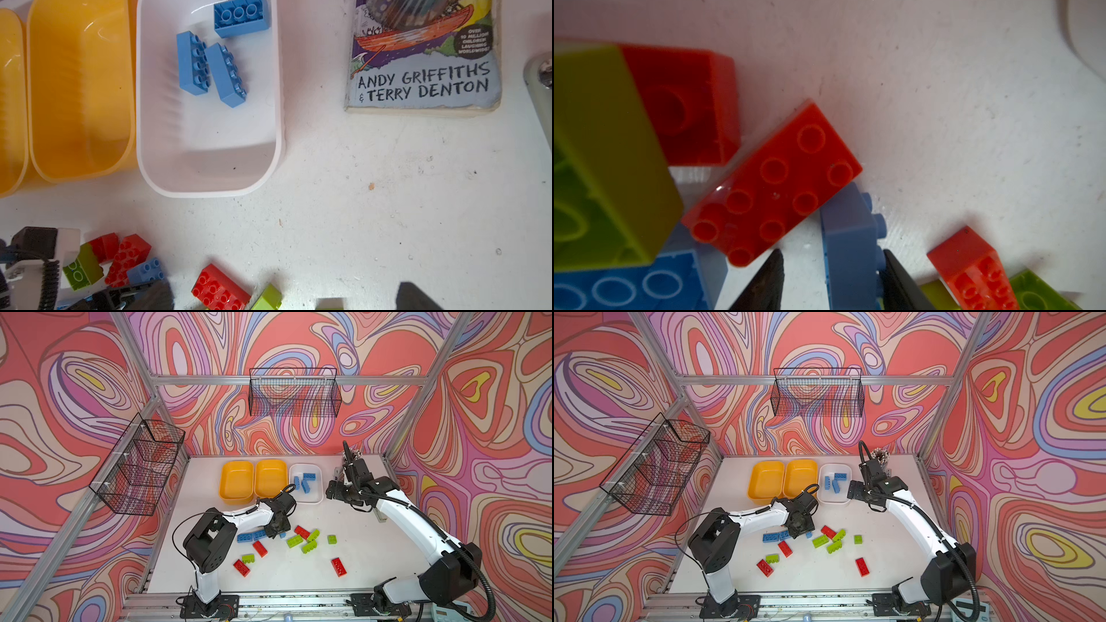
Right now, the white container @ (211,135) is 24.9 cm from the gripper tips.
